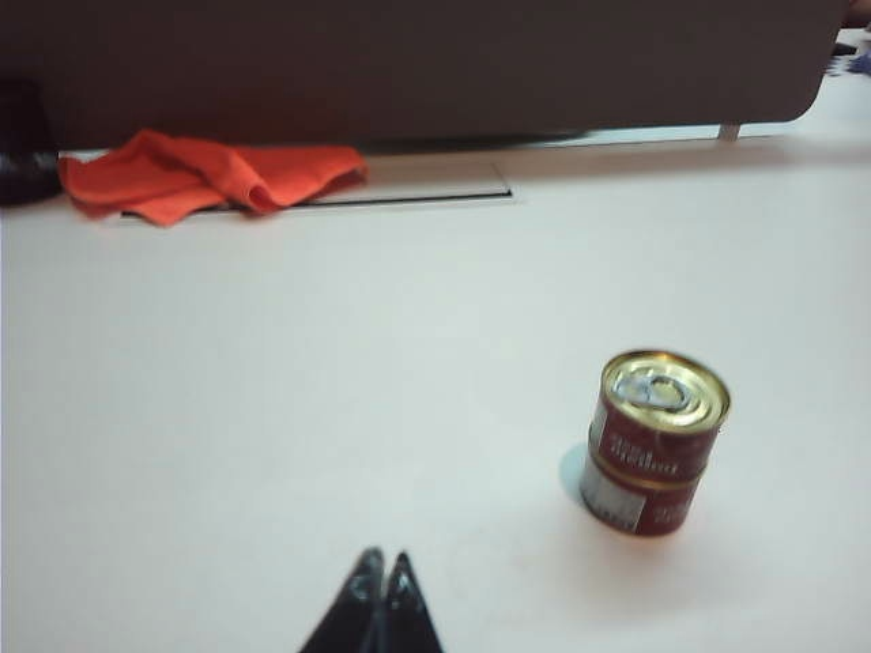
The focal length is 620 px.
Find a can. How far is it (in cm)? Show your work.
Location: (663, 404)
Edges: (646, 479), (673, 354)
Span in pixels = sqrt((673 - 646)^2 + (479 - 354)^2) = 128 px
Actual span: about 6.0 cm
Depth = focal length * actual span / span in pixels = 620 * 6.0 / 128 = 29.1 cm
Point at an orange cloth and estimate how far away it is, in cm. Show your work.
Location: (161, 177)
Edges: (58, 169), (320, 191)
Span in pixels = sqrt((320 - 58)^2 + (191 - 169)^2) = 263 px
Actual span: about 26.0 cm
Depth = focal length * actual span / span in pixels = 620 * 26.0 / 263 = 61.3 cm
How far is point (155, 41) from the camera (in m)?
0.599
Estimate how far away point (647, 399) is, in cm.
26.7
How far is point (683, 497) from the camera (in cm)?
27.8
